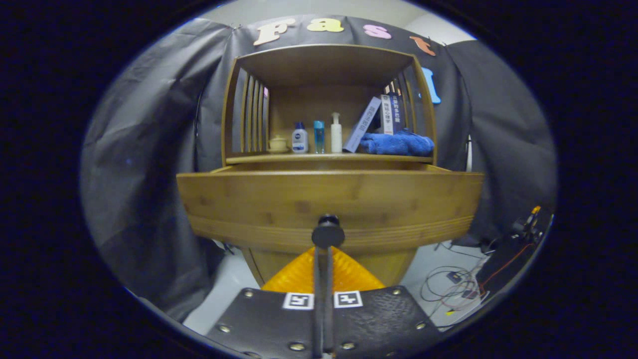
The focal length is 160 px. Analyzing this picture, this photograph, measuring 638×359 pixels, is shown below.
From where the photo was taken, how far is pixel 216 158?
641 millimetres

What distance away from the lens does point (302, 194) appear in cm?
15.0

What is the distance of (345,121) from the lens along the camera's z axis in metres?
0.656

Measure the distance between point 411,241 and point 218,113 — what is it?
88.9 centimetres

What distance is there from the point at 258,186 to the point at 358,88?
0.726m

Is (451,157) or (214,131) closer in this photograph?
(214,131)

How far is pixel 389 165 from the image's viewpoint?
37.4cm

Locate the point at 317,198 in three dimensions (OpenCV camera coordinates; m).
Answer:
(-0.005, 0.013, 0.151)

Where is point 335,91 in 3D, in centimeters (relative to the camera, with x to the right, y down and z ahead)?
(5.7, -48.6, 61.8)

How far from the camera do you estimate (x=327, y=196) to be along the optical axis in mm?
150

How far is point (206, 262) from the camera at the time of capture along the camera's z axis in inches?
21.39

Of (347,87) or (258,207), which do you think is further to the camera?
(347,87)

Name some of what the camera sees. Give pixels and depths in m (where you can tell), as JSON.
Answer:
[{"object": "dark round knob", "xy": [327, 232]}, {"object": "small cup", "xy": [277, 143], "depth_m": 0.588}, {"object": "folded blue towel", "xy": [396, 143], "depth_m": 0.341}]

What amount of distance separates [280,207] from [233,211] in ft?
0.187

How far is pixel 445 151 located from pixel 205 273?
1462 millimetres

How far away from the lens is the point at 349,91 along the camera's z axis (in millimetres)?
615

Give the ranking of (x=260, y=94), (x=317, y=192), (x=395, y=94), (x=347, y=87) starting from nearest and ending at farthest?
(x=317, y=192)
(x=395, y=94)
(x=260, y=94)
(x=347, y=87)

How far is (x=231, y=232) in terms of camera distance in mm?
165
